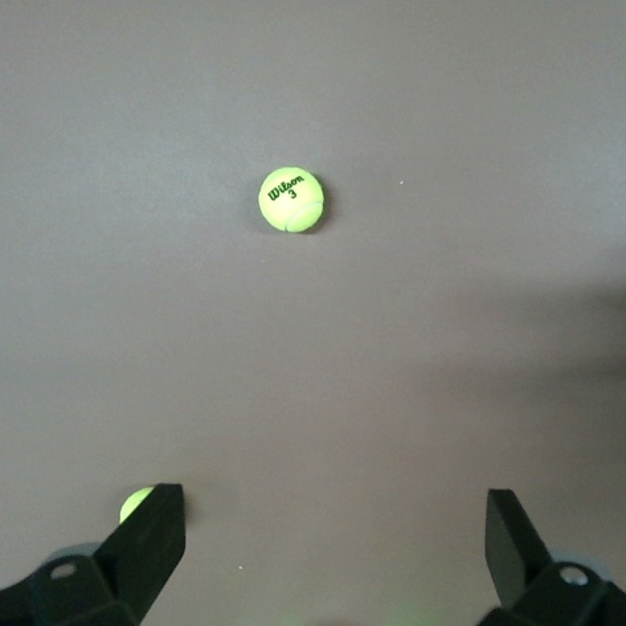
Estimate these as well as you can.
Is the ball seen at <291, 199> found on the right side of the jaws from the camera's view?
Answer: No.
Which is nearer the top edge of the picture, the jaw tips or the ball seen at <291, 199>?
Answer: The ball seen at <291, 199>.
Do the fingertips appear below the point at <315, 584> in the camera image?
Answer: No.
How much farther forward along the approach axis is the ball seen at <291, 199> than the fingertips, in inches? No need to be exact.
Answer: 15 in.
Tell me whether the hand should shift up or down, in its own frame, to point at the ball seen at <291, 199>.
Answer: Up.
